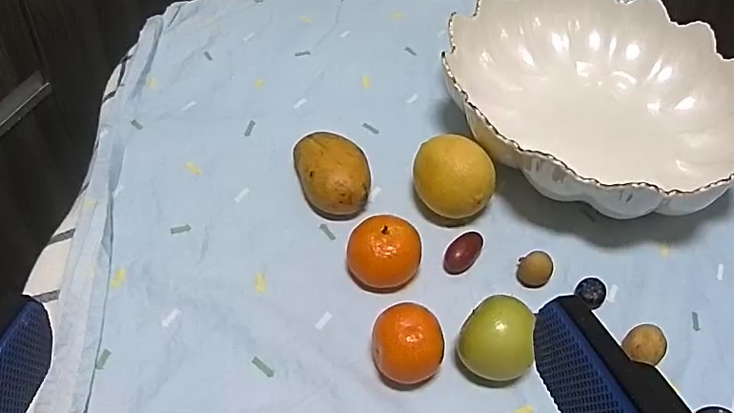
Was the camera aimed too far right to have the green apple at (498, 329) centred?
No
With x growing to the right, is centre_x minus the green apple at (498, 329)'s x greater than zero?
No
